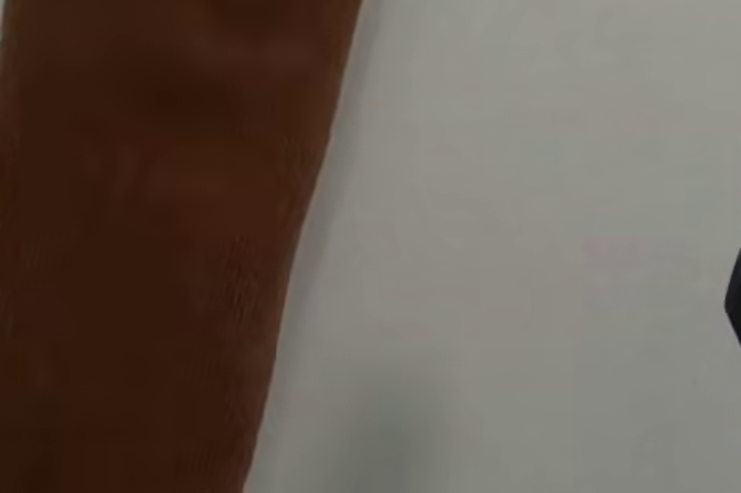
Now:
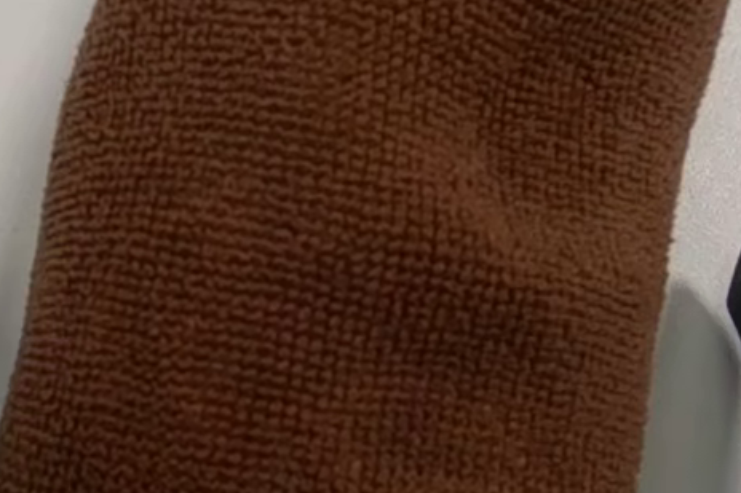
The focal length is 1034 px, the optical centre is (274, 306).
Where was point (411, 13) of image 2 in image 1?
out of view
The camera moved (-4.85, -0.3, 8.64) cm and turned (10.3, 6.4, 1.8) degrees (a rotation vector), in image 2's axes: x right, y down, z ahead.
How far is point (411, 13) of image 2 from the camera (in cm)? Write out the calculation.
Same point in image 1: out of view, so can't triangulate
Estimated depth ≈ 9.8 cm
